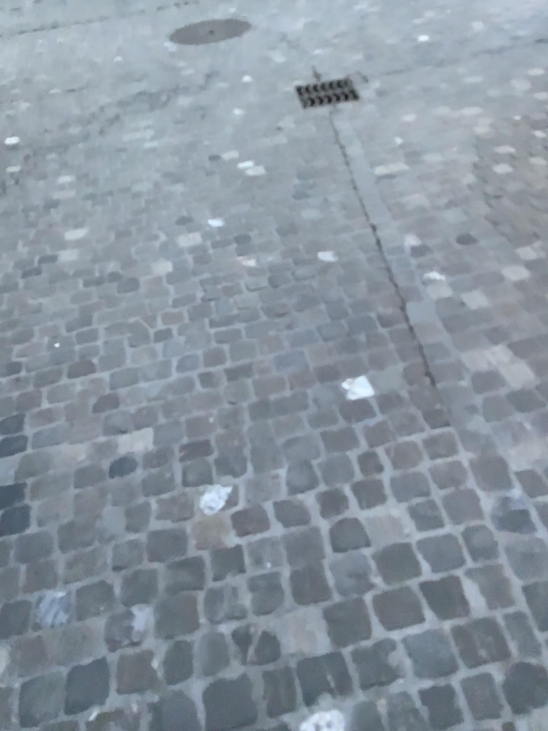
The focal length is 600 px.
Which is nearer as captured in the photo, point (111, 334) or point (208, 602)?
point (208, 602)

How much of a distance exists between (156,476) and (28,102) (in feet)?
14.0

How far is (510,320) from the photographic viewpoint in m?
2.00

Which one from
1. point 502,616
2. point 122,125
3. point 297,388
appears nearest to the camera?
point 502,616

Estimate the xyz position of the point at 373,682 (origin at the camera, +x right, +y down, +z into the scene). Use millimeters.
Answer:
(202, 649, 1196)

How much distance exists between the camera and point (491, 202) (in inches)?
104

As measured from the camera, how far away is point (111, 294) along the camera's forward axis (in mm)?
2449

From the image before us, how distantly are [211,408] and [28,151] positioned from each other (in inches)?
115

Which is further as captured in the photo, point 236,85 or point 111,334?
point 236,85

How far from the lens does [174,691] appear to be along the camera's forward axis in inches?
48.1

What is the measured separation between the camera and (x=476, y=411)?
172 cm

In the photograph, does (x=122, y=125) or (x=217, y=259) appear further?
(x=122, y=125)

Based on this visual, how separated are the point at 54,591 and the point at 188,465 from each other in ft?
1.51

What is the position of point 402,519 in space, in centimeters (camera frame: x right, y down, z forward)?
(32, 40, 148)

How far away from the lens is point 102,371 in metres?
2.07

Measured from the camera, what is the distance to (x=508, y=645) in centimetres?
123

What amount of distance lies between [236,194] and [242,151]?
58 centimetres

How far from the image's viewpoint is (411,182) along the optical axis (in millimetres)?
2891

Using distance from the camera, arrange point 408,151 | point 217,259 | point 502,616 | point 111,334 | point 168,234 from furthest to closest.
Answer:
1. point 408,151
2. point 168,234
3. point 217,259
4. point 111,334
5. point 502,616

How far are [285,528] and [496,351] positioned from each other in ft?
2.98

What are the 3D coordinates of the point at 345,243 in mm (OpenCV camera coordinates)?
(310, -491, 2553)

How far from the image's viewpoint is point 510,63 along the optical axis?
4.02 meters

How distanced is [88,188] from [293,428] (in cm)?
225
